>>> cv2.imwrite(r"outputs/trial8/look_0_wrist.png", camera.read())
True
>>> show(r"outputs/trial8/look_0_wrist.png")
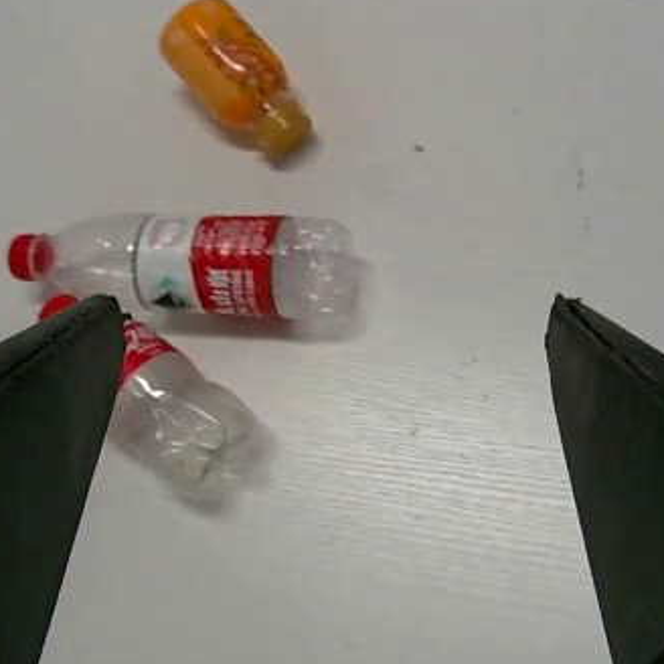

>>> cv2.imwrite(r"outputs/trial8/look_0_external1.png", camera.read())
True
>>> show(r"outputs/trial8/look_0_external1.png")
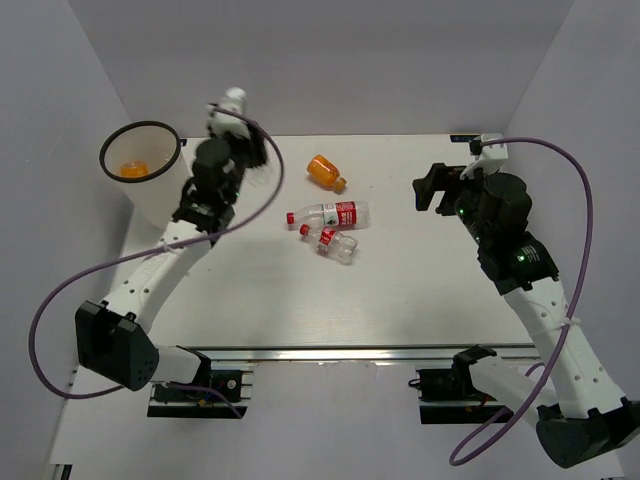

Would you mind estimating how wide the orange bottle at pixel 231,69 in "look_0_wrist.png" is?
6 cm

